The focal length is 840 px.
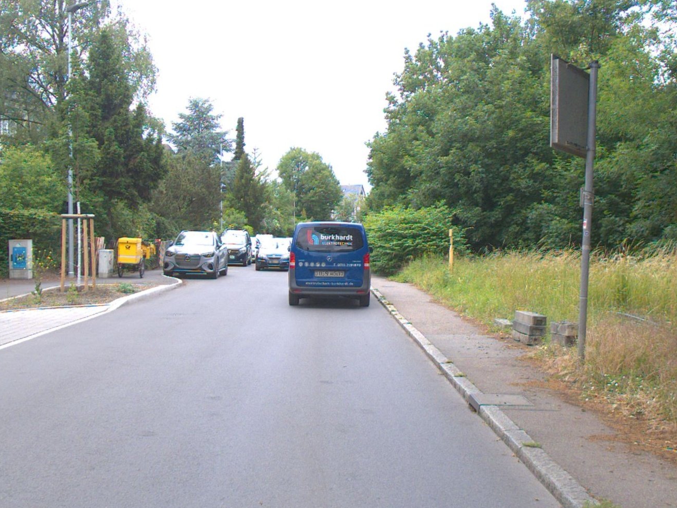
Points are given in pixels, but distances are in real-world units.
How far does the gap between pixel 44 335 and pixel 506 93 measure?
23.8 metres

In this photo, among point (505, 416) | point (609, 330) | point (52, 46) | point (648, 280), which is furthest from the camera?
point (52, 46)

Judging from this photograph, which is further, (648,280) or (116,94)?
(116,94)

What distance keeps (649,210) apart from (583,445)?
837 inches

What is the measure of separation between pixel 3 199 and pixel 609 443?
24.4m

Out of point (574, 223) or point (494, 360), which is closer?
point (494, 360)

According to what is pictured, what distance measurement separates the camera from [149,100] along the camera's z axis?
3628 cm

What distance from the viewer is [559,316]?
41.6 feet

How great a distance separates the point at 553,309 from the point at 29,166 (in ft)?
62.4

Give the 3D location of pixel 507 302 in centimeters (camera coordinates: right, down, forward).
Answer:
(309, 84, 1537)

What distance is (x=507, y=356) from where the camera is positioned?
1070cm

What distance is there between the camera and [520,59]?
3439 centimetres

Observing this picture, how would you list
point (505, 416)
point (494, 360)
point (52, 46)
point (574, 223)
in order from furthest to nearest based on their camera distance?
point (52, 46)
point (574, 223)
point (494, 360)
point (505, 416)

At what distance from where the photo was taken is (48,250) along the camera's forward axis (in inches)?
1159

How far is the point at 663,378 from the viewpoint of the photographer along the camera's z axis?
26.0 ft

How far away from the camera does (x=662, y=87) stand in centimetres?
2532

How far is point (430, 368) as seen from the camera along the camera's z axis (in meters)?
10.1

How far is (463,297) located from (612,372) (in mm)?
9691

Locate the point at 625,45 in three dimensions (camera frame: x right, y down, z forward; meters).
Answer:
(8.92, -6.17, 25.98)

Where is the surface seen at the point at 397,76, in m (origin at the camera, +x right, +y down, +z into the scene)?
(4.72, -13.65, 67.51)

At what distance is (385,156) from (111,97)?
19.0 metres

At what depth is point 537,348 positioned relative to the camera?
11.2 meters
